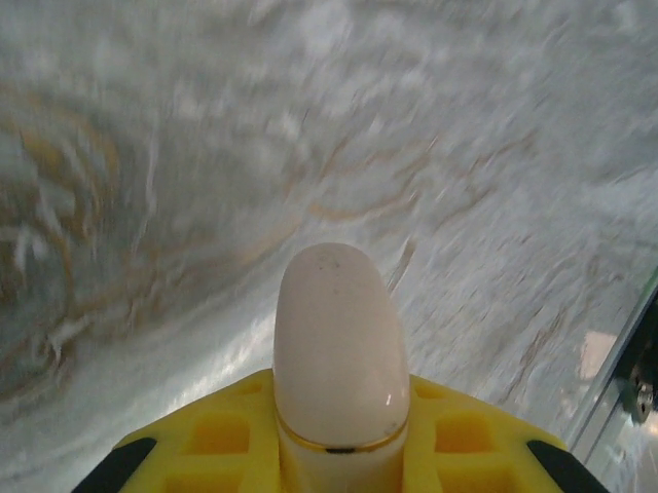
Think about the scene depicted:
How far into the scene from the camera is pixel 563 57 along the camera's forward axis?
0.22 m

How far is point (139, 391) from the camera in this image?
113mm

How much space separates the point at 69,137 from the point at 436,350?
159 mm

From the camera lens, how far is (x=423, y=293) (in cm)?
17.4

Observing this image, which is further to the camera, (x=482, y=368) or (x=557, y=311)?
(x=557, y=311)

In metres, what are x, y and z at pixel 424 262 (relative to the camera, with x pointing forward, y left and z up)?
(0.172, -0.038, -0.007)

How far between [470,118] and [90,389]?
0.17m

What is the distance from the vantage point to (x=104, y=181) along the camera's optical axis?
0.10m

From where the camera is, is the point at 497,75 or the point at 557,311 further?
the point at 557,311

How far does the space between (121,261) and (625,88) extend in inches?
12.41

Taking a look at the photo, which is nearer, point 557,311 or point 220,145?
point 220,145

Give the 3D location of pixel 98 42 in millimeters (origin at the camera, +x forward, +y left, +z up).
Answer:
(98, 58, 50)

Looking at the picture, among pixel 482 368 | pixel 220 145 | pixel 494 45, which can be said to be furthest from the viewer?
pixel 482 368

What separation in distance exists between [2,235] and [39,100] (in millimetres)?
33

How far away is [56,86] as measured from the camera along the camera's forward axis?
9.4 cm

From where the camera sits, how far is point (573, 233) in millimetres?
245

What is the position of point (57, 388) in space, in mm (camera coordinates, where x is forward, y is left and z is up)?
(101, 70, -36)

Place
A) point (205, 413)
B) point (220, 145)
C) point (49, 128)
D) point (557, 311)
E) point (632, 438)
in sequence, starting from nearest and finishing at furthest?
point (205, 413) → point (49, 128) → point (220, 145) → point (557, 311) → point (632, 438)

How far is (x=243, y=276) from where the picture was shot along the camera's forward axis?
0.13 metres

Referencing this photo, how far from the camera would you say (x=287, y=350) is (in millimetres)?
66

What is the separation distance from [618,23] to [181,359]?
0.31 m

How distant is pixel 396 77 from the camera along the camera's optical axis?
152 millimetres

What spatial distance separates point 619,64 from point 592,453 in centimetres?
27.8
